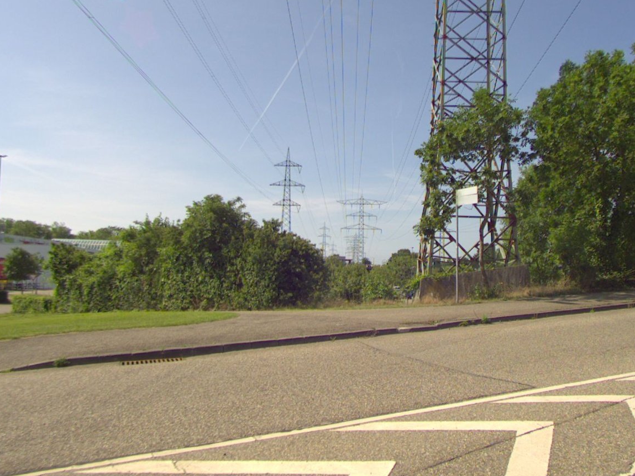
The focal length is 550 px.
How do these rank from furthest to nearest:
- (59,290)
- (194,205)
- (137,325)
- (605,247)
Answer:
(59,290), (194,205), (605,247), (137,325)

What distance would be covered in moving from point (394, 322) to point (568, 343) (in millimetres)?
3548

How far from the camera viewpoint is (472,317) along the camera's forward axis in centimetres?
1194

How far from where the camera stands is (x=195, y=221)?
21.9 meters

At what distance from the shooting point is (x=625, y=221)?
20.6 m

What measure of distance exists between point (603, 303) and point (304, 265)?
1020 cm

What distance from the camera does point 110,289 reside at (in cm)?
2838

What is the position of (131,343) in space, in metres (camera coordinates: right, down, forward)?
(-3.33, 1.82, 9.85)

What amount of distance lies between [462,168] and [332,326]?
30.2 feet

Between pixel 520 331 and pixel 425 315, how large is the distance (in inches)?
99.0

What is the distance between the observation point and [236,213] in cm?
2237

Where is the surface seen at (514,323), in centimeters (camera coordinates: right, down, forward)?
(418, 174, 1156)

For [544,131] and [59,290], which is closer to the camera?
[544,131]

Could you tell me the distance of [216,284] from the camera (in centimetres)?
2190

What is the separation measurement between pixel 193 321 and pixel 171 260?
11.3 meters

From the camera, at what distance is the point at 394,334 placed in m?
10.5

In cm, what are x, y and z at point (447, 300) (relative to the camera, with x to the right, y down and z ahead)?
(381, 178, 1602)

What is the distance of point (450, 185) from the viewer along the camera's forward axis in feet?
55.4

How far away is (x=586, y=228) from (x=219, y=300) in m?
13.9

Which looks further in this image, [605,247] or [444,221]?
[605,247]

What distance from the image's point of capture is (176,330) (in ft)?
37.4

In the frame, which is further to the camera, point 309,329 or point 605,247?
point 605,247

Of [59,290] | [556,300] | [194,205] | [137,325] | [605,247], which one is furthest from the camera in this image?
[59,290]
